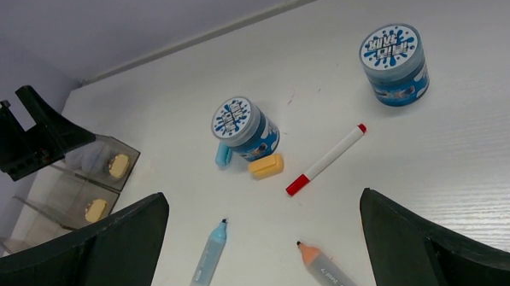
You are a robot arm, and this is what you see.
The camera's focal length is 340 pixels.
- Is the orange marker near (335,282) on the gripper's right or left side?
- Right
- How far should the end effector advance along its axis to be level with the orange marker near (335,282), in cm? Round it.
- Approximately 4 cm
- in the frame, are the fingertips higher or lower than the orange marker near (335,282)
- Higher
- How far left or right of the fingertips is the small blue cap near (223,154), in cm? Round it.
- 7 cm to the left
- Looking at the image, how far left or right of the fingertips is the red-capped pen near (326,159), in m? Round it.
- 0.07 m to the right
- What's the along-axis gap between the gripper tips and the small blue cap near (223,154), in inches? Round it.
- Approximately 9 in
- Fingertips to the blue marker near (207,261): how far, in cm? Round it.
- Approximately 31 cm
